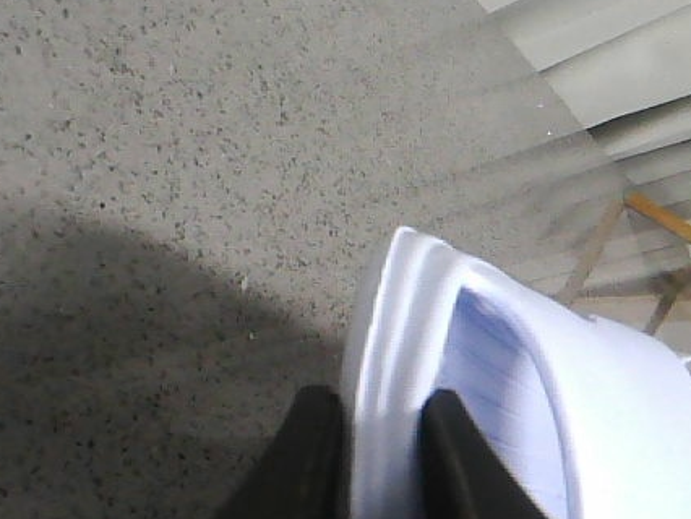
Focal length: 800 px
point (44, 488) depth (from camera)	19 cm
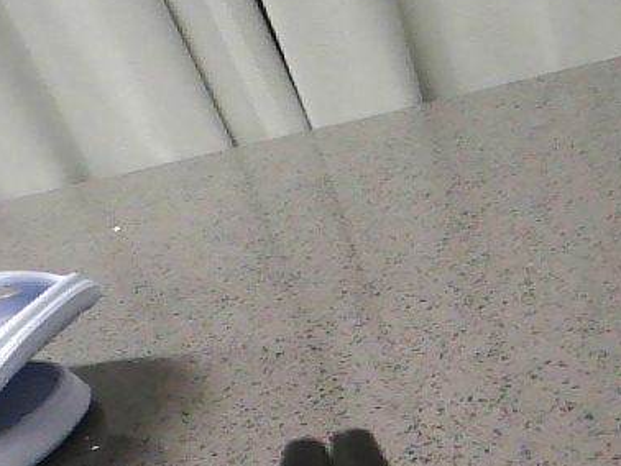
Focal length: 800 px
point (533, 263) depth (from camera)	37 cm
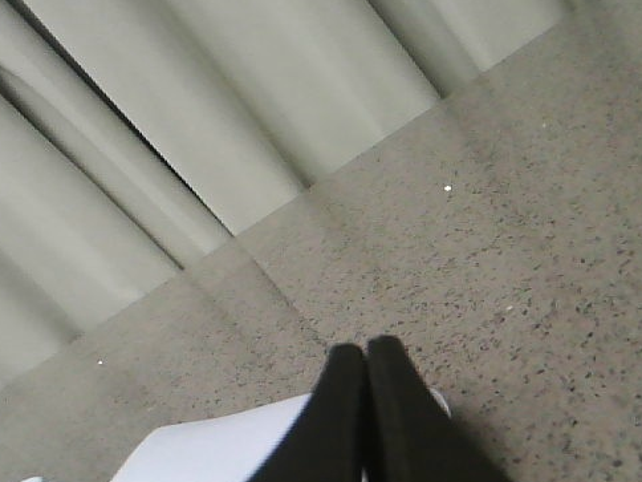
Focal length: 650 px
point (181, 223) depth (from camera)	71 cm
